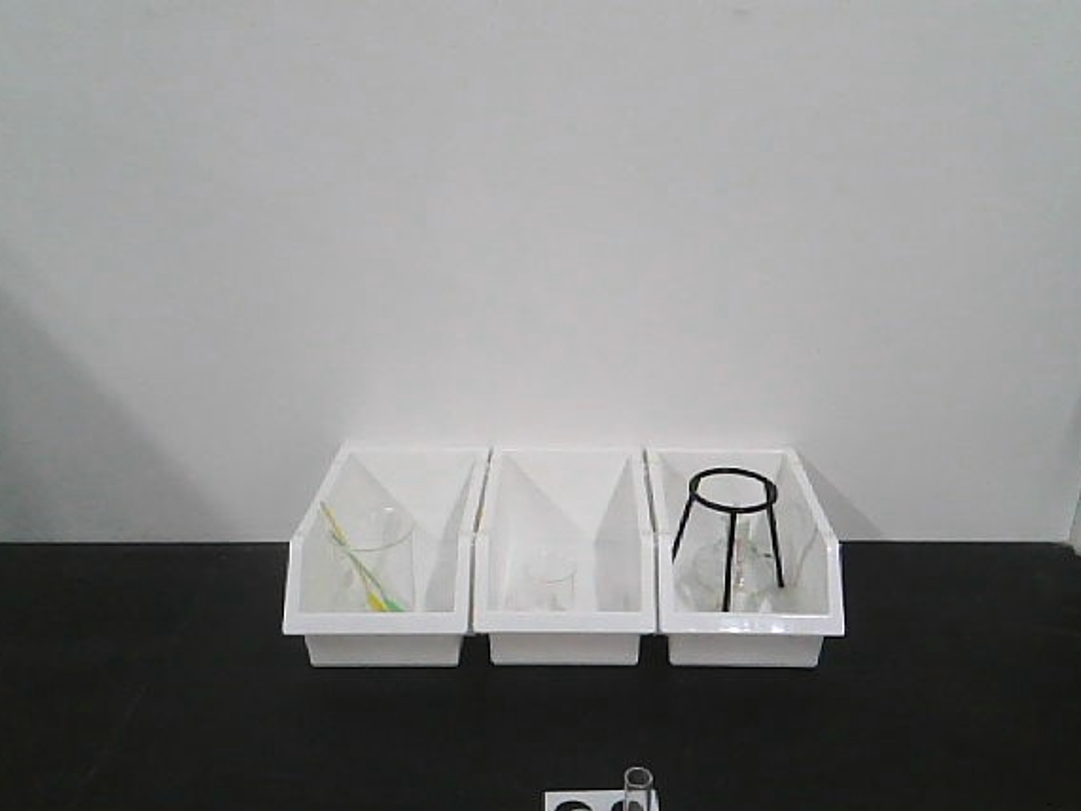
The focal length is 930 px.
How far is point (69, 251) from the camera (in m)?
0.883
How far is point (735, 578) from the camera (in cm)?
88.8
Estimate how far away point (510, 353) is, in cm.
92.7
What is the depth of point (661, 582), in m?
0.791
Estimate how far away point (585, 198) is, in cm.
86.4
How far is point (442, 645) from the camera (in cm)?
80.5
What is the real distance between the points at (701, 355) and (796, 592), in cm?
24.9
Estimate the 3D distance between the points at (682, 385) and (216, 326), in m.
0.467
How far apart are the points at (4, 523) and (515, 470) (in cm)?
55.7
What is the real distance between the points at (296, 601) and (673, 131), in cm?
53.1
